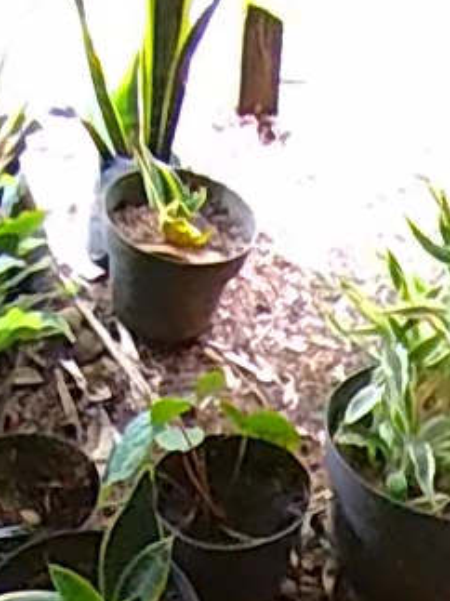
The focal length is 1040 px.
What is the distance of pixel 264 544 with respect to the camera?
0.89 meters

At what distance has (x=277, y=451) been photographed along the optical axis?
1.00 meters

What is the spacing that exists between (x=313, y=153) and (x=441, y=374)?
78.9cm

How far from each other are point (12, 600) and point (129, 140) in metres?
0.71

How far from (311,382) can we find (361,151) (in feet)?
1.73

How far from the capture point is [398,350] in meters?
0.89

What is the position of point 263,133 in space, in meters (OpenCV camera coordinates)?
(0.061, -0.260, 1.671)

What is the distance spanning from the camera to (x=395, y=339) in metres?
0.89

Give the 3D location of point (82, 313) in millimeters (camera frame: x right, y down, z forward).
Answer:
(-167, 17, 1250)

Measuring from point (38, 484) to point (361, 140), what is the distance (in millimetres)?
901

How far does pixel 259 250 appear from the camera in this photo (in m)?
1.42

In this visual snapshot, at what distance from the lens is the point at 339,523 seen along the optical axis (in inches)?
40.08

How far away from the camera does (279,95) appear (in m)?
1.71

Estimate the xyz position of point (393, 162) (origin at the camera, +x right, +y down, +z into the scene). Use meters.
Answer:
(0.260, -0.210, 1.621)

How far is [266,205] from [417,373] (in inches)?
26.56

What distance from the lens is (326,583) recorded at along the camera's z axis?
994 mm

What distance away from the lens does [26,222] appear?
1.08m
